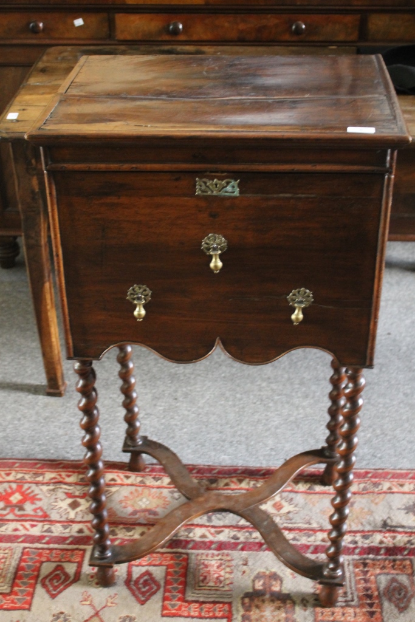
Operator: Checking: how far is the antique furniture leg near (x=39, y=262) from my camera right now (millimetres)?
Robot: Maybe 2322mm.
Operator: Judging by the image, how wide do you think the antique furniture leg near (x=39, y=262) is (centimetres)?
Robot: roughly 4.6cm
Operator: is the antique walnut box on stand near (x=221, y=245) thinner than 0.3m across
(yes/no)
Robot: no
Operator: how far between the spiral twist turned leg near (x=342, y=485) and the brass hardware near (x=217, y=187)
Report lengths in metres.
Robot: Best guess: 0.564m.
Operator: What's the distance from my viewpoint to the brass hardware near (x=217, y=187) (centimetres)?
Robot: 161.1cm.
